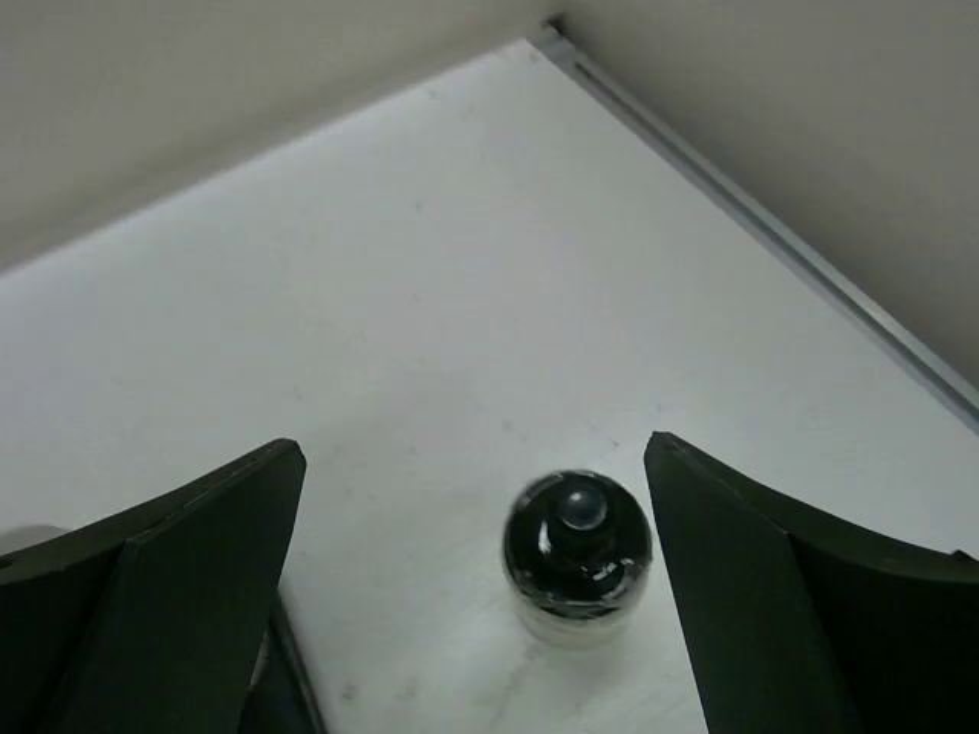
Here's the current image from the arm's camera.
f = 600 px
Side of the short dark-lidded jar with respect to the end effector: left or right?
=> Right
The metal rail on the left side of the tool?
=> Nope
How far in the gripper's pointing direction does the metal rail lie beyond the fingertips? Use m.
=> 0.291 metres
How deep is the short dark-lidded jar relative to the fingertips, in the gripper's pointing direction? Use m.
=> 0.006 metres
